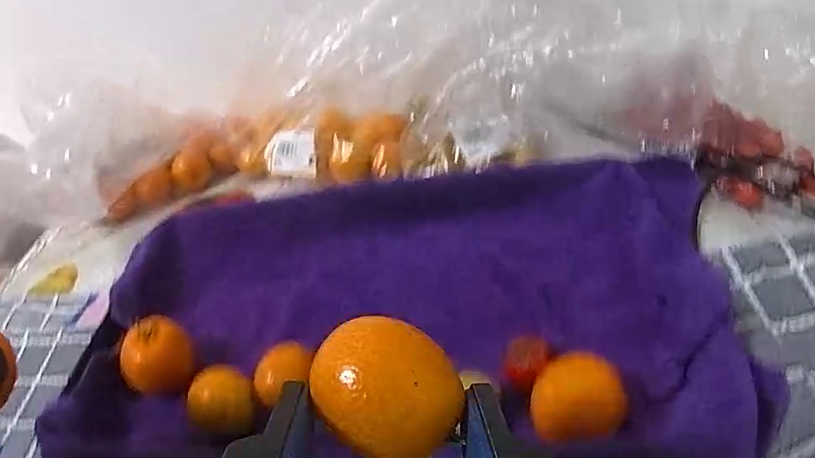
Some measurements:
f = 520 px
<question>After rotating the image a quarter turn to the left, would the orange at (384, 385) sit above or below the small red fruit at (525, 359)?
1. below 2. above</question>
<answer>1.</answer>
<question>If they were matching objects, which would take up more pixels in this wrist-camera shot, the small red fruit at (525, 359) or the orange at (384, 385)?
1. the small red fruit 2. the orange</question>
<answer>2.</answer>
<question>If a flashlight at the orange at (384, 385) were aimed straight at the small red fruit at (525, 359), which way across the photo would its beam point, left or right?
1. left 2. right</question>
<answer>2.</answer>
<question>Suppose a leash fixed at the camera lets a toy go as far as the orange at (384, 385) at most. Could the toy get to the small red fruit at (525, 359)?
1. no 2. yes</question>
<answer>1.</answer>
